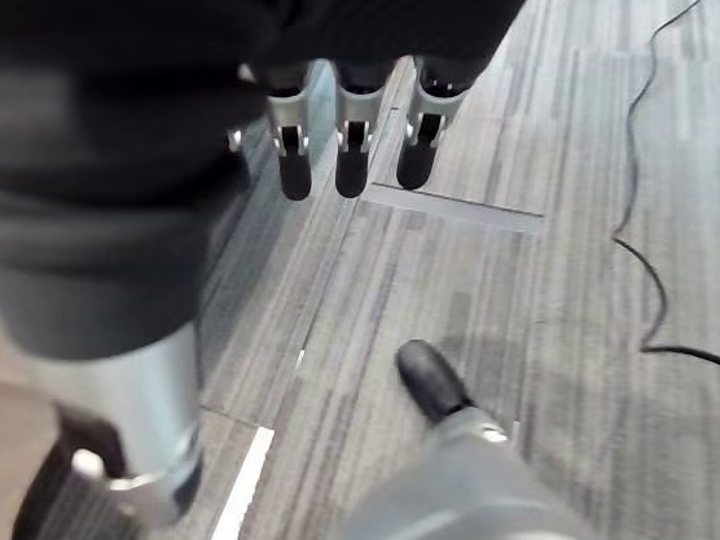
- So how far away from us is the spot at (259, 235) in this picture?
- I'd estimate 72.3cm.
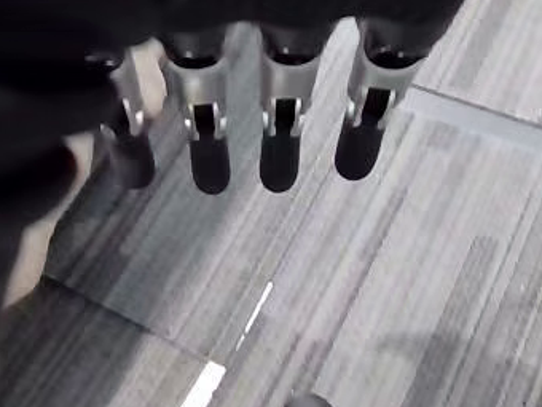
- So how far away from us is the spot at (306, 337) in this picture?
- I'd estimate 57.6cm.
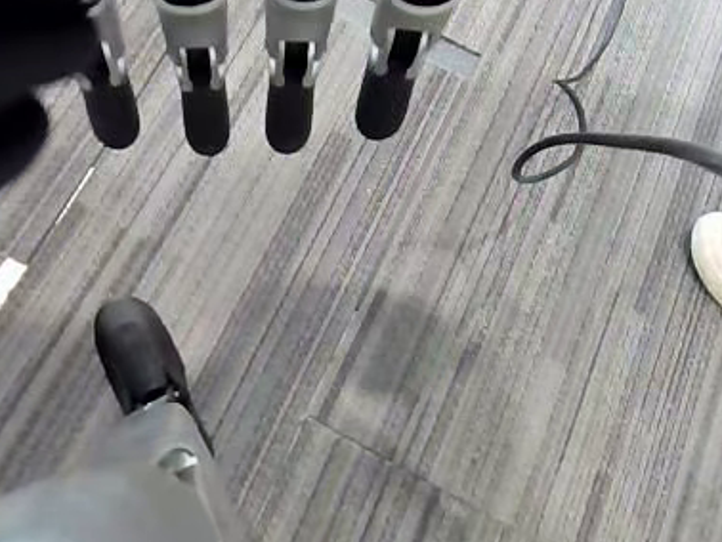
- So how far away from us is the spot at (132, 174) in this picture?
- I'd estimate 59.0cm.
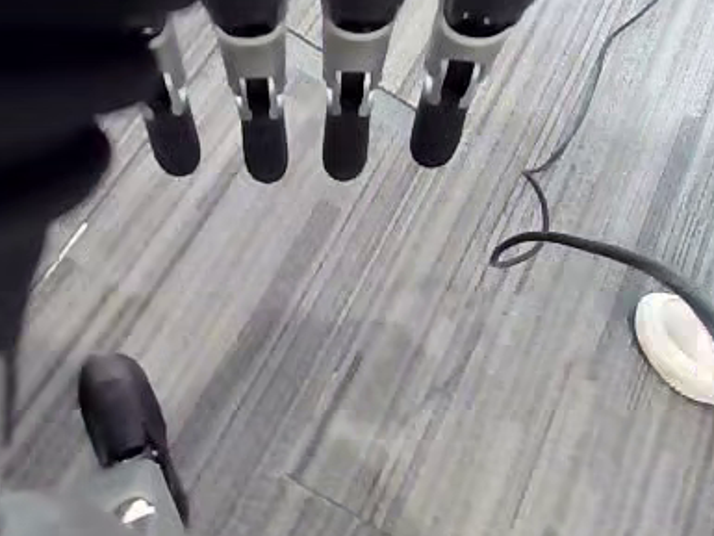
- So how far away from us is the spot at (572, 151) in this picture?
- I'd estimate 76.5cm.
